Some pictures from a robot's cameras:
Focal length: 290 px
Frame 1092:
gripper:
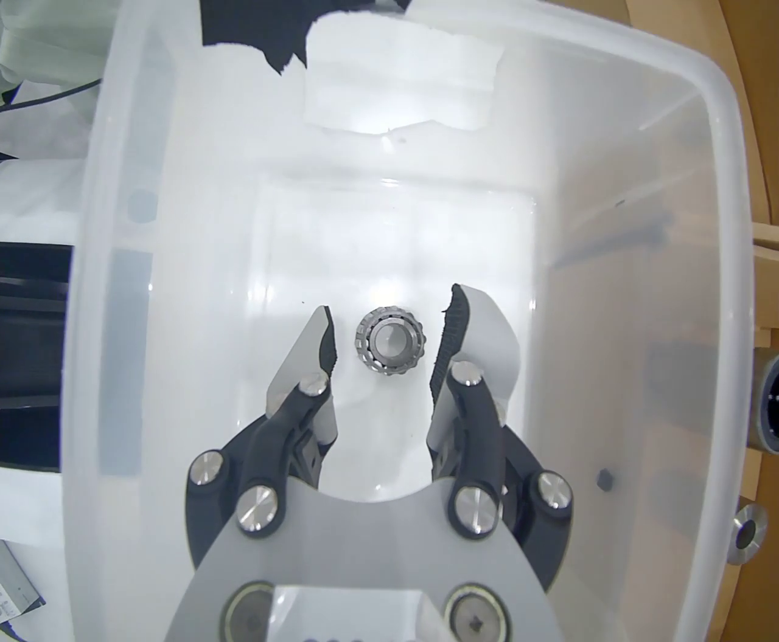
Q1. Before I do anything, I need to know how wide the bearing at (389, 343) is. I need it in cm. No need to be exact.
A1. 4 cm

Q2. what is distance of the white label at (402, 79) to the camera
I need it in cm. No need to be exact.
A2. 10 cm

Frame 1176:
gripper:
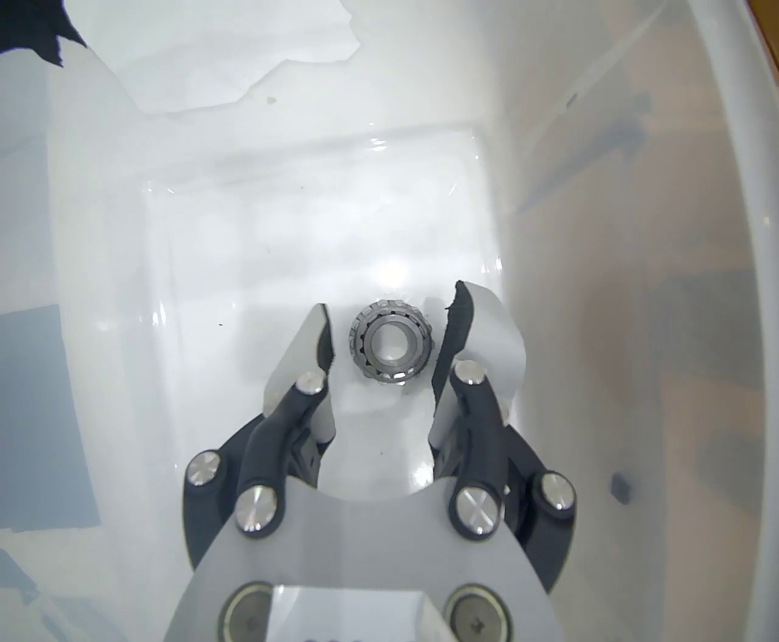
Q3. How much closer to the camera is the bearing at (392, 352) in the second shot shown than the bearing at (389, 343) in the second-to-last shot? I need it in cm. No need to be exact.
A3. 3 cm

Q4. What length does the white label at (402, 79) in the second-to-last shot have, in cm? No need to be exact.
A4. 7 cm

